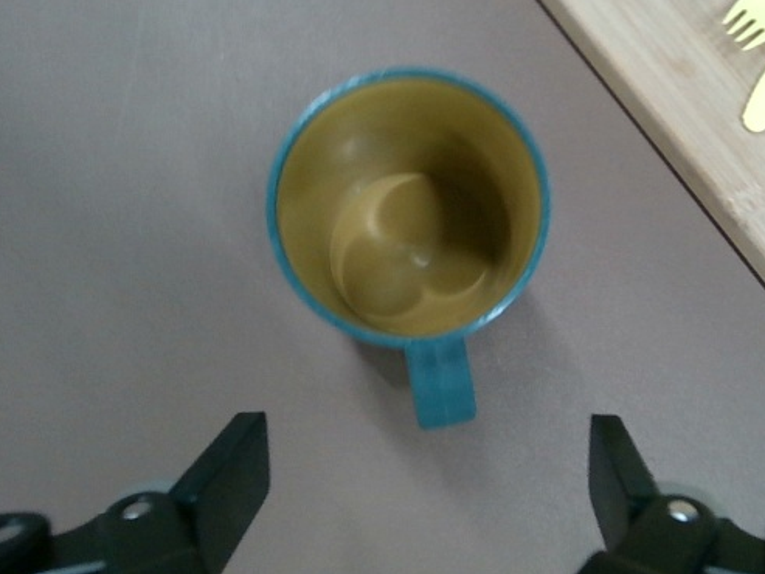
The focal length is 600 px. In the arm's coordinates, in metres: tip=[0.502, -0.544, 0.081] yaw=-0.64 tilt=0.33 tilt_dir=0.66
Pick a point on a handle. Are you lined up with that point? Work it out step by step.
Handle: pixel (441, 383)
Where the gripper would land: (423, 425)
Offset right in the picture ~ 0.005 m
Offset up in the picture ~ 0.019 m
Picture right, in the arm's axes = (cos(yaw), sin(yaw)) = (cos(-0.64), sin(-0.64)) = (0.802, -0.597)
Picture up, in the arm's axes = (-sin(yaw), cos(yaw)) = (0.597, 0.802)
Move = offset right * picture right + offset up * picture up = 0.005 * (0.802, -0.597) + 0.019 * (0.597, 0.802) = (0.015, 0.012) m
Goal = tip + move = (0.502, -0.544) + (0.015, 0.012) = (0.517, -0.532) m
Length of the move = sqrt(0.015**2 + 0.012**2) = 0.019 m
Lined up (within 0.02 m)? 0.019 < 0.02, so yes
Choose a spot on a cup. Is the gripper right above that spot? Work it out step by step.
Cup: pixel (410, 196)
Where the gripper would land: (423, 425)
Offset right in the picture ~ -0.005 m
Offset up in the picture ~ 0.099 m
Picture right, in the arm's axes = (cos(yaw), sin(yaw)) = (cos(-0.64), sin(-0.64)) = (0.802, -0.597)
Picture up, in the arm's axes = (-sin(yaw), cos(yaw)) = (0.597, 0.802)
Move = offset right * picture right + offset up * picture up = -0.005 * (0.802, -0.597) + 0.099 * (0.597, 0.802) = (0.055, 0.082) m
Goal = tip + move = (0.502, -0.544) + (0.055, 0.082) = (0.557, -0.462) m
Length of the move = sqrt(0.055**2 + 0.082**2) = 0.099 m
Lined up (within 0.02 m)? 0.099 >= 0.02, so no
